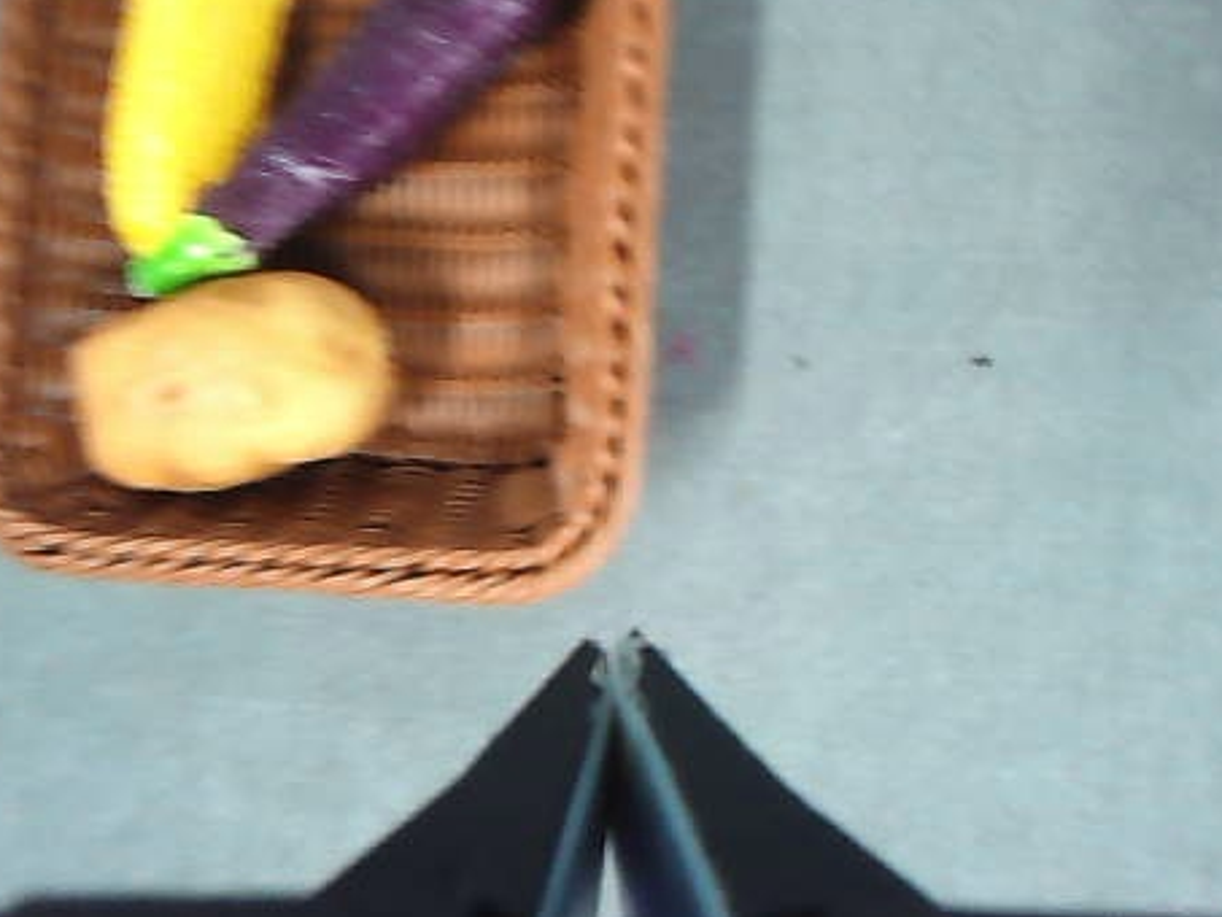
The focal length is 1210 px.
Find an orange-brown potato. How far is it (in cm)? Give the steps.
Pixel: (233, 378)
Opposite edges: (73, 419), (388, 346)
Span in the image = √((388 - 73)² + (419 - 346)²) = 323 px
Actual span ≈ 9.1 cm
Distance = focal length · actual span / span in the image = 1210 · 9.1 / 323 = 34.1 cm
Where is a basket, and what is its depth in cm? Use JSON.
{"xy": [602, 195], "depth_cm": 32.3}
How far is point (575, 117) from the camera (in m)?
0.372
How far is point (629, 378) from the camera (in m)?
0.316
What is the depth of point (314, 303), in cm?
32.8
